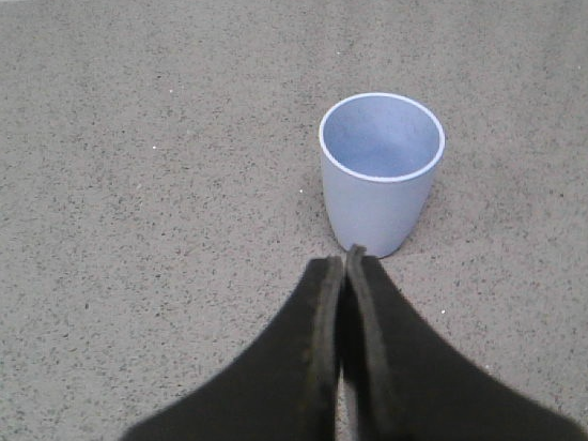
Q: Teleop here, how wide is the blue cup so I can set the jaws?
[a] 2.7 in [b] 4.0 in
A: a
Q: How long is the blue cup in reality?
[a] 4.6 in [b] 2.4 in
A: a
